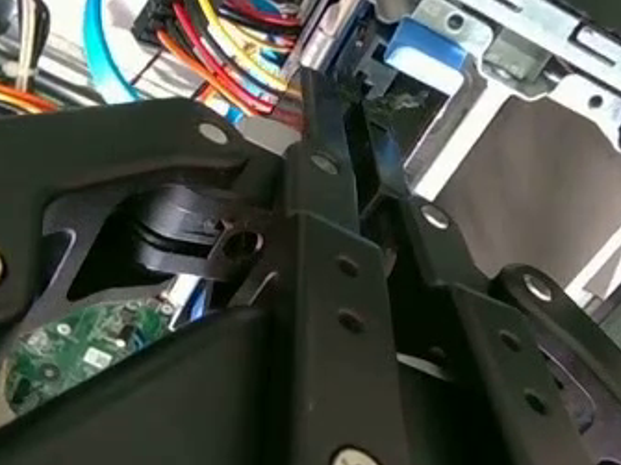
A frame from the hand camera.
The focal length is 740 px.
(1) What's the biggest dimension of the blue bracket at x=419, y=45 in cm?
Solution: 1.7 centimeters
(2) I'd like to know the width of the blue bracket at x=419, y=45. Answer in cm.
Solution: 1.1 centimeters
